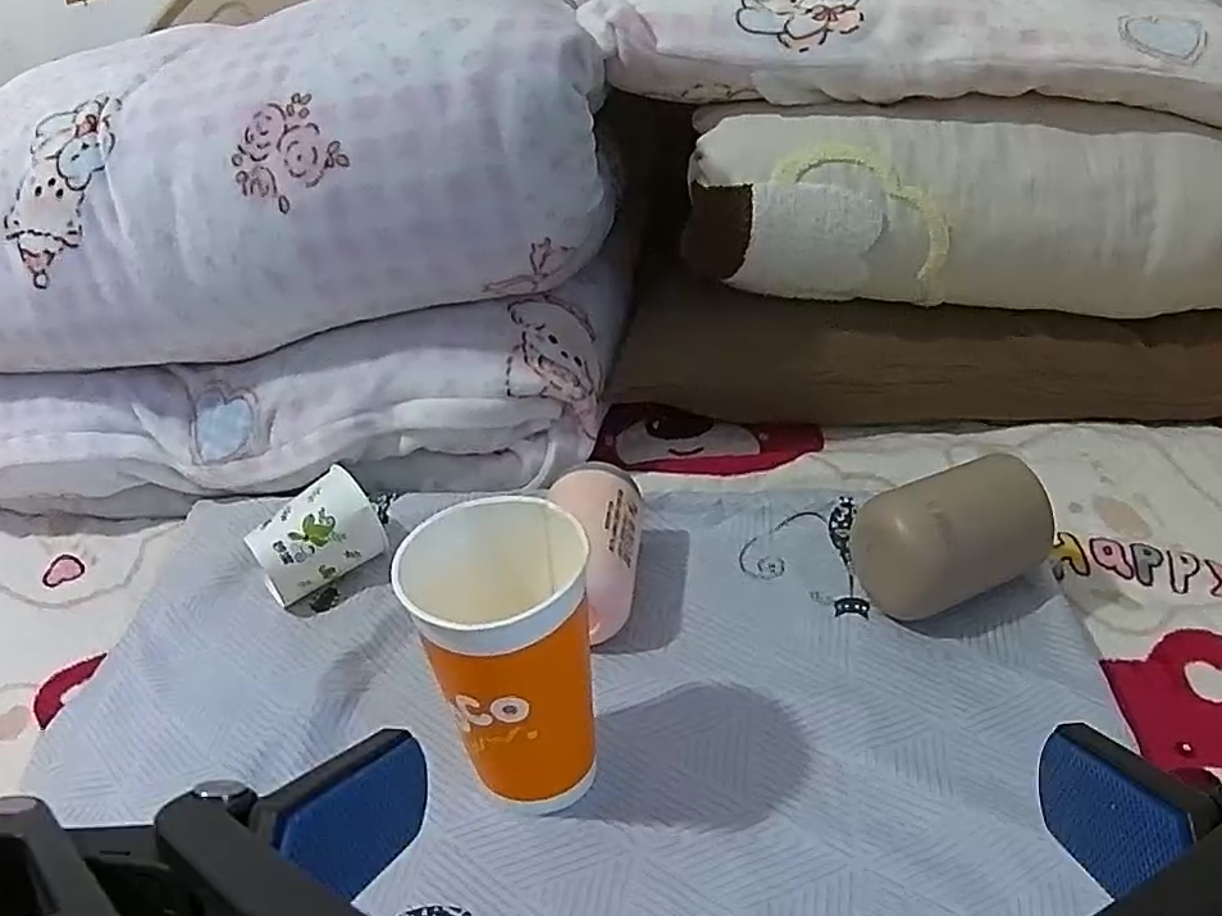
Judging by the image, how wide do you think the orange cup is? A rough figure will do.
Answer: That'd be about 7 cm.
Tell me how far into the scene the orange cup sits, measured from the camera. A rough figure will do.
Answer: It's roughly 42 cm from the lens.
